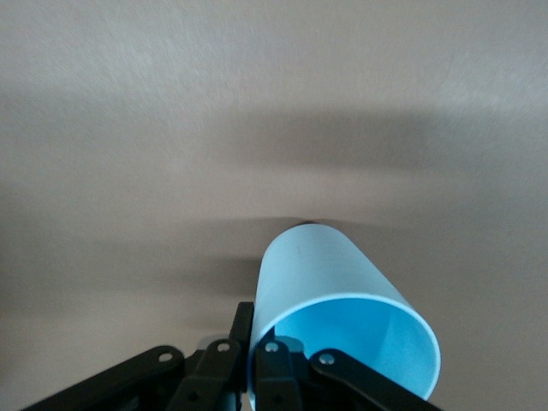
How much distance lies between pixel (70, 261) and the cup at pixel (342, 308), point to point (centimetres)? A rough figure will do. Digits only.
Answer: 17
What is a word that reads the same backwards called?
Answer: It is called a palindrome.
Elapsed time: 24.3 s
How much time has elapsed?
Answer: The elapsed time is 24.3 s.
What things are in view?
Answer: A light blue cup, black gripper fingers with screws, and a plain greyish surface are in view.
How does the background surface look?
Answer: plain with a faint brushed sheen
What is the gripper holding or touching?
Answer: The gripper has its fingers at the rim of a light blue cup.
